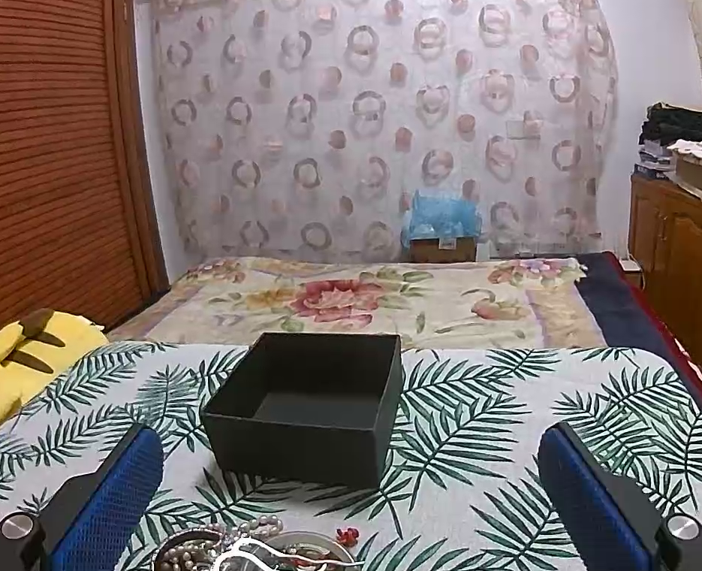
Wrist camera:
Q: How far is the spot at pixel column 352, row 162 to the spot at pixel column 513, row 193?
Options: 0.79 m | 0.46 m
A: 0.79 m
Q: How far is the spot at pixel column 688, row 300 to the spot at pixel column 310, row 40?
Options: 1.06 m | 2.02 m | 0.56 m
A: 2.02 m
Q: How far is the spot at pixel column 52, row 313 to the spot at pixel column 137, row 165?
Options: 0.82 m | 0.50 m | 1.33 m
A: 0.82 m
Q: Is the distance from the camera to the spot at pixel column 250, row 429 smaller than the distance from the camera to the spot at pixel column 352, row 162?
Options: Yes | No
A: Yes
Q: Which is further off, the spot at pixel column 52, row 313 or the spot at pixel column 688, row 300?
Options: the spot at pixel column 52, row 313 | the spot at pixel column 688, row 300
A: the spot at pixel column 688, row 300
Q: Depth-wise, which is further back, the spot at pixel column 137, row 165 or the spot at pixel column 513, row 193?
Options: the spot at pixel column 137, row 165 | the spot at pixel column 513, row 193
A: the spot at pixel column 513, row 193
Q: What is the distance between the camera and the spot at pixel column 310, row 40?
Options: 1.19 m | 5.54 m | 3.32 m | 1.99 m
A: 1.99 m
